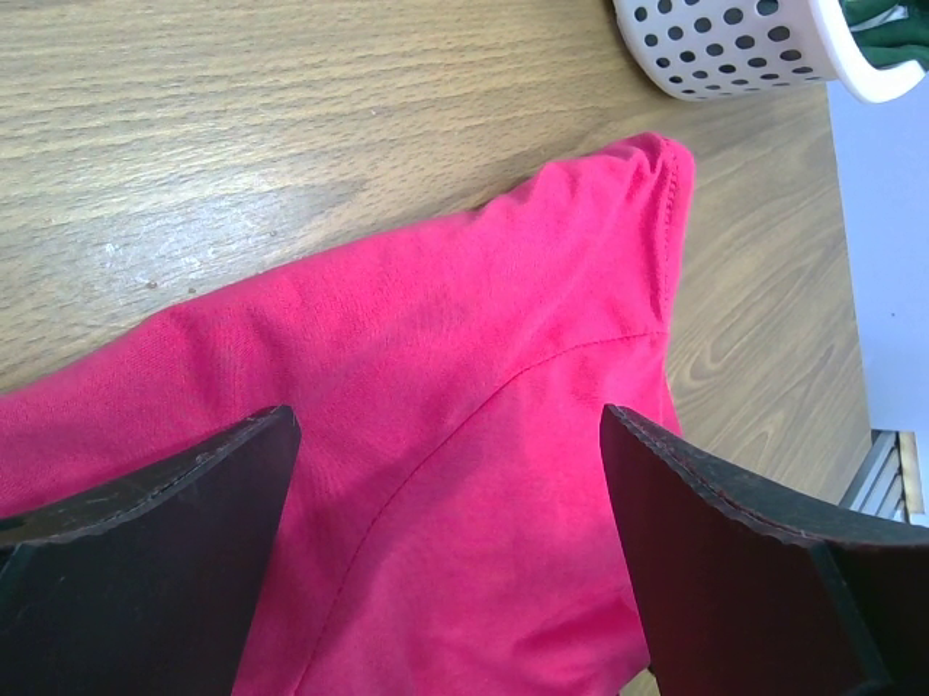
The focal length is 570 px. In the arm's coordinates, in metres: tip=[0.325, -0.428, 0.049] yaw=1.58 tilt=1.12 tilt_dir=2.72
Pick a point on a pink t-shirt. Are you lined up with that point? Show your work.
Pink t-shirt: at (450, 354)
Where the gripper would land if lowered straight down: (393, 415)
Error right in the image ≈ 0.019 m
Error up in the image ≈ 0.019 m
Image right, in the arm's axes = (cos(yaw), sin(yaw)) = (cos(1.58), sin(1.58)) = (-0.009, 1.000)
Image up, in the arm's axes = (-sin(yaw), cos(yaw)) = (-1.000, -0.009)
Move = error right × image right + error up × image up = 0.019 × (-0.009, 1.000) + 0.019 × (-1.000, -0.009) = (-0.019, 0.019) m
New position = tip + move = (0.325, -0.428) + (-0.019, 0.019) = (0.306, -0.409) m
Distance to move = √((-0.019)² + 0.019²) = 0.027 m
Lined up (within 0.02 m)? 0.027 ≥ 0.02, so no
